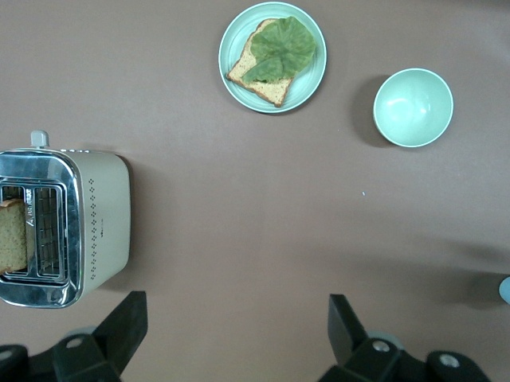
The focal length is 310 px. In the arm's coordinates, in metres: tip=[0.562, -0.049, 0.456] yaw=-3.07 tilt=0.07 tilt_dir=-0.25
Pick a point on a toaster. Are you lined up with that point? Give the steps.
Toaster: pixel (71, 231)
Going straight down, the gripper lands at: (267, 209)
Gap right in the picture ~ -0.290 m
Gap up in the picture ~ -0.008 m
Picture right, in the arm's axes = (cos(yaw), sin(yaw)) = (cos(-3.07), sin(-3.07)) = (-0.997, -0.072)
Picture up, in the arm's axes = (-sin(yaw), cos(yaw)) = (0.072, -0.997)
Move = gap right * picture right + gap up * picture up = -0.290 * (-0.997, -0.072) + (-0.008) * (0.072, -0.997) = (0.289, 0.029) m
Target = tip + move = (0.562, -0.049) + (0.289, 0.029) = (0.851, -0.020) m
Length of the move = sqrt(0.289**2 + 0.029**2) = 0.290 m
Lined up (within 0.02 m)? 0.290 >= 0.02, so no
